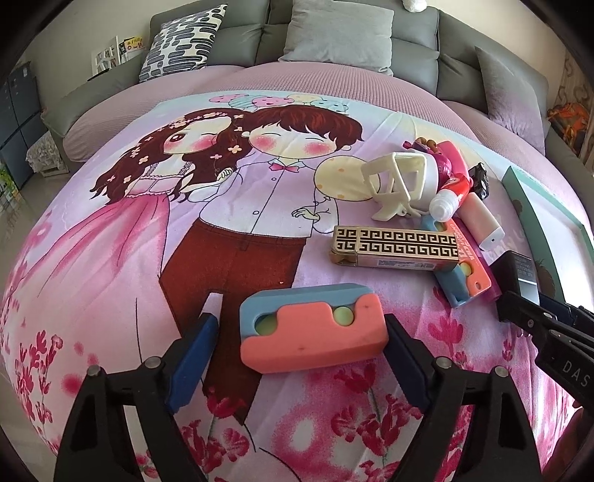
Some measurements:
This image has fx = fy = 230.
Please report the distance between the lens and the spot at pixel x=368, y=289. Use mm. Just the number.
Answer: 112
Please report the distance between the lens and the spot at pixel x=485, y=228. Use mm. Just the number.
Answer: 136
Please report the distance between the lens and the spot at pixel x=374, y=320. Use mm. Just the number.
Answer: 101
